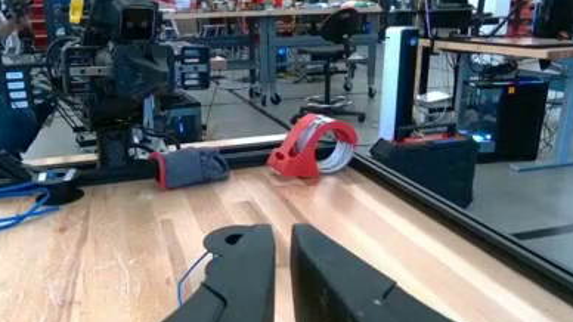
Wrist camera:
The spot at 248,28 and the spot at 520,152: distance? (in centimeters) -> approx 282 centimeters
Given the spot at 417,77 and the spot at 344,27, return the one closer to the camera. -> The nearer one is the spot at 417,77.
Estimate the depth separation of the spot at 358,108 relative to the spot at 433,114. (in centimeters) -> Roughly 72 centimeters.
